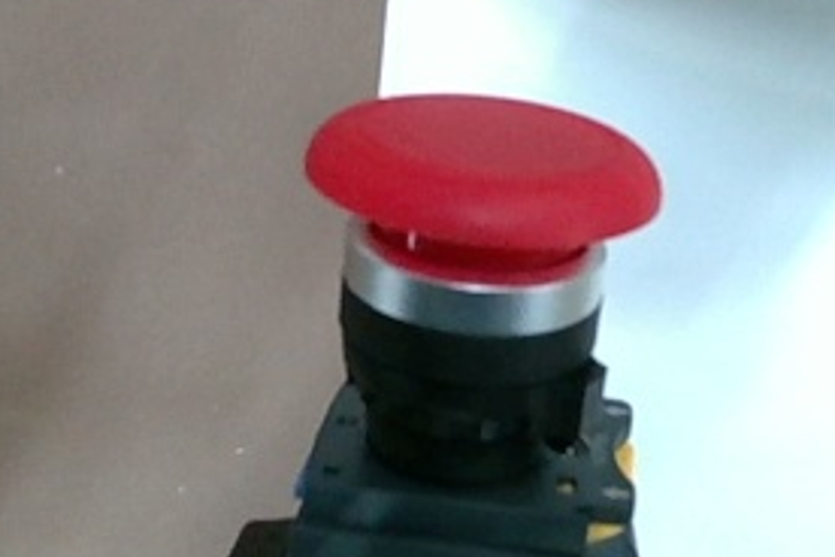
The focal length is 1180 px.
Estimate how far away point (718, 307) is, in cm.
23.0
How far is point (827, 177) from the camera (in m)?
0.219
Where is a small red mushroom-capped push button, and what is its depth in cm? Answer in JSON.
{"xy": [482, 192], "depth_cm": 12.6}
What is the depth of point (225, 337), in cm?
37.7
